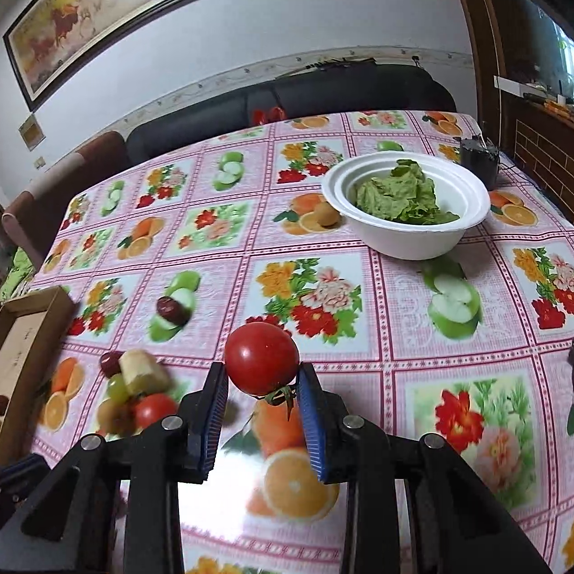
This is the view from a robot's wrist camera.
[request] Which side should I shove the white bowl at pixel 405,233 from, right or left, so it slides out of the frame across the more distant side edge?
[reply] right
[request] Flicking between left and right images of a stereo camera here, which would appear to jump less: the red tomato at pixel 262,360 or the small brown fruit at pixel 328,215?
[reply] the small brown fruit
